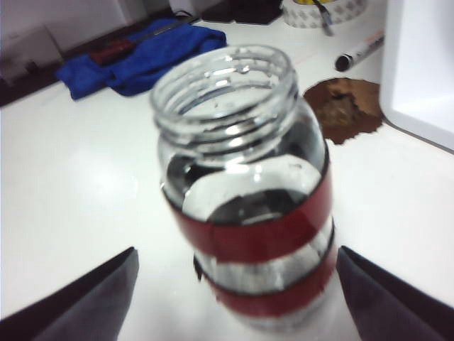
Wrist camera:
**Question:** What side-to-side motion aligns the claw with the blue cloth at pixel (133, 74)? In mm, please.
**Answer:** Left by 117 millimetres.

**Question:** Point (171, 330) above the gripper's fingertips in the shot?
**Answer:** No.

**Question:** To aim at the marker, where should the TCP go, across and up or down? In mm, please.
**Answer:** Right by 121 millimetres, then up by 1 millimetre.

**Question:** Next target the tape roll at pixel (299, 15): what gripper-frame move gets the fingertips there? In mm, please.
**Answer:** Right by 94 millimetres, then up by 29 millimetres, then forward by 433 millimetres.

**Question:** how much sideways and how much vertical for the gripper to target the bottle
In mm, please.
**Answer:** Right by 13 millimetres, then up by 35 millimetres.

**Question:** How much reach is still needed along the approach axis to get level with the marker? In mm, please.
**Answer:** Approximately 287 millimetres.

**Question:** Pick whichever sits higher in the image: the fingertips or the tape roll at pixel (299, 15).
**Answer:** In the image, the tape roll at pixel (299, 15) appears higher than the fingertips.

